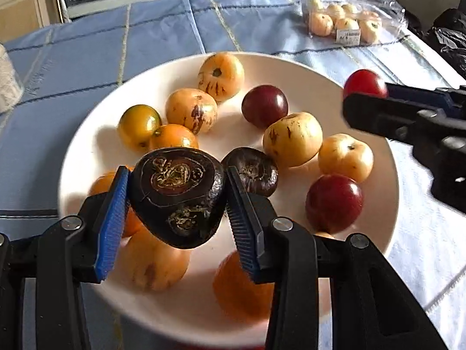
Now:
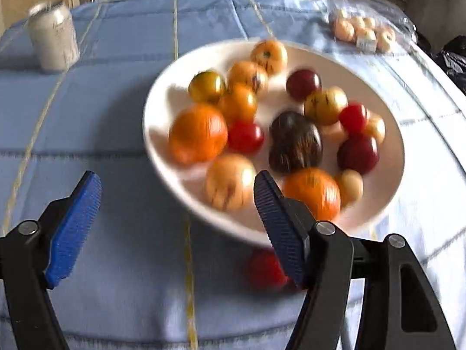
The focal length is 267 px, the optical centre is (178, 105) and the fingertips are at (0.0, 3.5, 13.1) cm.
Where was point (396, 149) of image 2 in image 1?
[387, 180]
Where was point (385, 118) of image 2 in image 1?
[372, 144]
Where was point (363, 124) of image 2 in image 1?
[341, 161]
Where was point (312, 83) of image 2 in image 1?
[274, 104]
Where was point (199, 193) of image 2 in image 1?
[121, 271]
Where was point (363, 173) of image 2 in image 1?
[341, 225]
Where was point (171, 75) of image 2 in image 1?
[104, 113]
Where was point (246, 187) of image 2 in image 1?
[170, 265]
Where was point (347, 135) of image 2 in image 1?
[317, 177]
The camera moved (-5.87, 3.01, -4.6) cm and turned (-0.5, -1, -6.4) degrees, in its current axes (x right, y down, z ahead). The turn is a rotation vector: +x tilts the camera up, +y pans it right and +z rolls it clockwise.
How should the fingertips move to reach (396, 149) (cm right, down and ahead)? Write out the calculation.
Same point in image 1: (387, 180)
Lens distortion: too large to triangulate
Depth by eye ≈ 18.7 cm
Right of the camera ≈ 20.7 cm
Down from the camera ≈ 4.2 cm
Offset = (right, down, depth) - fingertips = (20.7, 4.2, 18.7) - (0.0, 3.5, 13.1) = (20.7, 0.7, 5.6) cm
Would closing now pinch that exact spot? no
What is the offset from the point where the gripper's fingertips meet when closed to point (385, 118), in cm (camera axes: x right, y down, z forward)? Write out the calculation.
Same point in image 1: (372, 144)
Lens distortion: too large to triangulate
Depth by eye ≈ 21.9 cm
Right of the camera ≈ 21.9 cm
Down from the camera ≈ 1.4 cm
Offset = (right, down, depth) - fingertips = (21.9, 1.4, 21.9) - (0.0, 3.5, 13.1) = (21.9, -2.1, 8.8) cm
Would closing now pinch that exact spot? no
